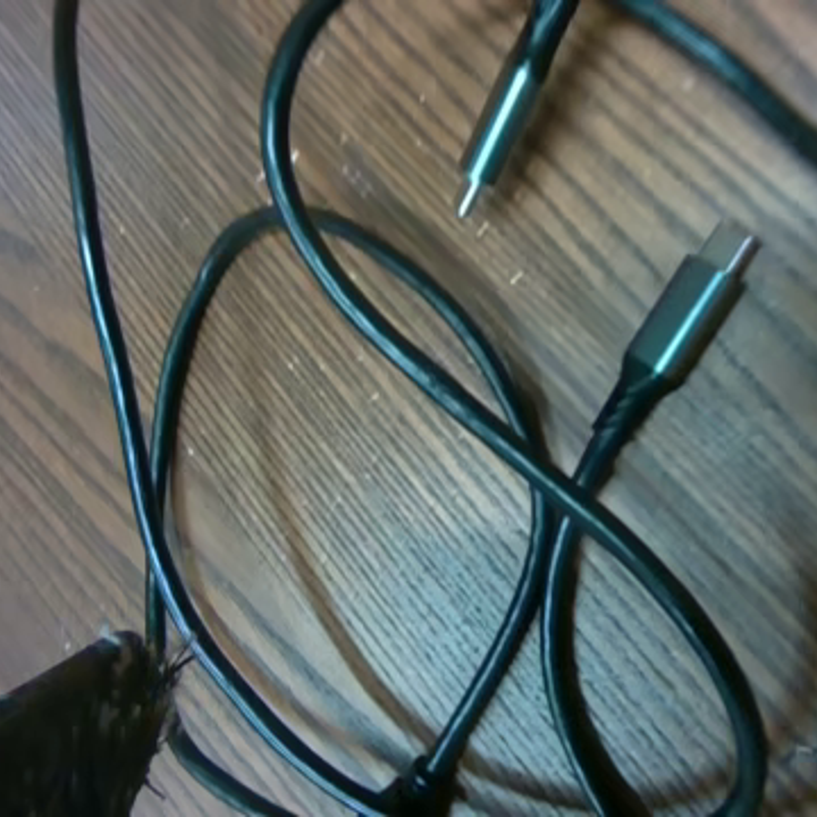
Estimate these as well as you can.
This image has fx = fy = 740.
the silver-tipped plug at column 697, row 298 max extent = 30 millimeters.
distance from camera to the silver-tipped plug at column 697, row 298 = 127 millimeters.
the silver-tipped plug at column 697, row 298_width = 11 millimeters.
